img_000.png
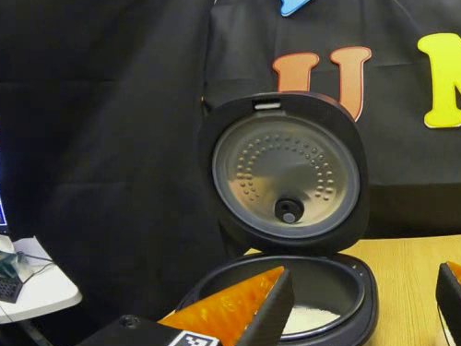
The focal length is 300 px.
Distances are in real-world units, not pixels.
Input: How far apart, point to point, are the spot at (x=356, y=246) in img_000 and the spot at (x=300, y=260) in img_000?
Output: 16.7 inches.
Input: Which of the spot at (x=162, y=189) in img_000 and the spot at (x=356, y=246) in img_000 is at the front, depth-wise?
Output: The spot at (x=356, y=246) in img_000.
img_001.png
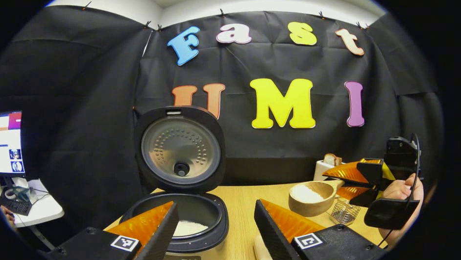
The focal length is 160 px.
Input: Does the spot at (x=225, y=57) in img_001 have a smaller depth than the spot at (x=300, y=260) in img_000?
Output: No.
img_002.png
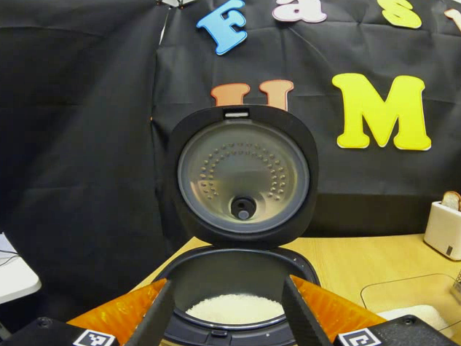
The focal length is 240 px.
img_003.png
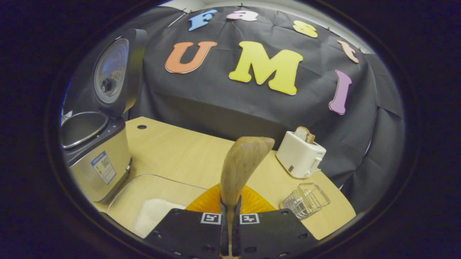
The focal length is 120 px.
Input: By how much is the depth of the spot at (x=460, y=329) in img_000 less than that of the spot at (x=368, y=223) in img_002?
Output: 23.8 inches.
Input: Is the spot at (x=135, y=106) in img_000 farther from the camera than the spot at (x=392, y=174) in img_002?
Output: Yes.
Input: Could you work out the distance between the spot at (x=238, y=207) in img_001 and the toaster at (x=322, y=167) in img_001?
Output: 17.2 inches.
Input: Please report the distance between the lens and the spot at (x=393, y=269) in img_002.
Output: 17.2 inches.
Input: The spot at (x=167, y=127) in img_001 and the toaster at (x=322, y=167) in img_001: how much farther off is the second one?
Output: 12.0 inches.
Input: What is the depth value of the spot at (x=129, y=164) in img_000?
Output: 36.9 inches.
